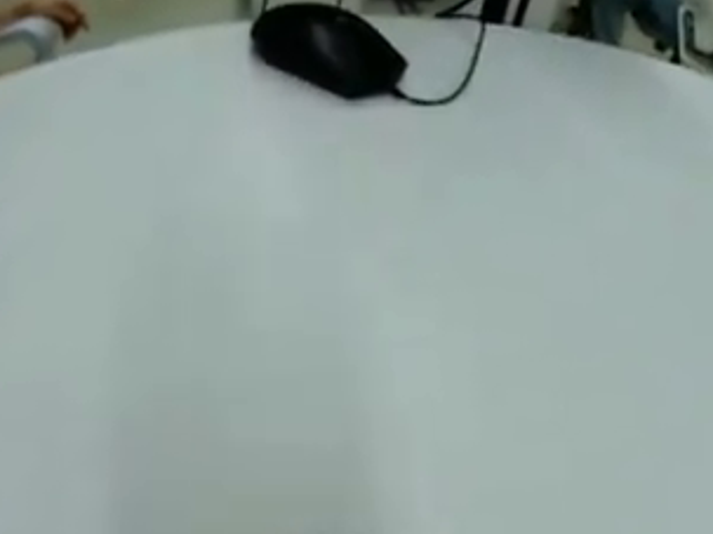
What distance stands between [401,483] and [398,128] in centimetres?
19.0

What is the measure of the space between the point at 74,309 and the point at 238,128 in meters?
0.13

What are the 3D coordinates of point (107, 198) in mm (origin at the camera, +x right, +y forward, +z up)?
(-122, 227, 39)

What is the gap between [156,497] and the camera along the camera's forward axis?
14.3cm

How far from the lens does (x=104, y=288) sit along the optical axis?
194 millimetres

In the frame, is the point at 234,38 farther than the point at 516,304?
Yes

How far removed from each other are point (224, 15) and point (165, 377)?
93.49 inches

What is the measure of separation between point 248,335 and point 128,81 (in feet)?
0.72

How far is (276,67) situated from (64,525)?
0.920ft

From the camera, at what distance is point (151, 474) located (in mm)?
148

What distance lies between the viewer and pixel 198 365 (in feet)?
0.57

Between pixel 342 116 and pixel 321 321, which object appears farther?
pixel 342 116

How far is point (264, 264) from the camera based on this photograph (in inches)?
8.10

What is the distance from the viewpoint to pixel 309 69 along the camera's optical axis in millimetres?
286

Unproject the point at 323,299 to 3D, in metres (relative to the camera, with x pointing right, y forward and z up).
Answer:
(-0.013, 0.197, -0.013)

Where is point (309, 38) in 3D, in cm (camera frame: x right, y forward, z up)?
(-2.6, 28.4, 14.2)

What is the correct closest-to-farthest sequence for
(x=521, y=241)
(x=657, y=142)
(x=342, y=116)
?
(x=521, y=241)
(x=342, y=116)
(x=657, y=142)

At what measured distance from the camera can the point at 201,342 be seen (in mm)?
181

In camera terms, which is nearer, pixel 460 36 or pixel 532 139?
pixel 532 139

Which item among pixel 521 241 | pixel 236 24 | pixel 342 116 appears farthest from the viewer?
pixel 236 24

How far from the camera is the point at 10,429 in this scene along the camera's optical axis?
15.1 centimetres

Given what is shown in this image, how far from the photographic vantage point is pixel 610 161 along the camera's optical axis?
282 millimetres

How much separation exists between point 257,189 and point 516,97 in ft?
0.61
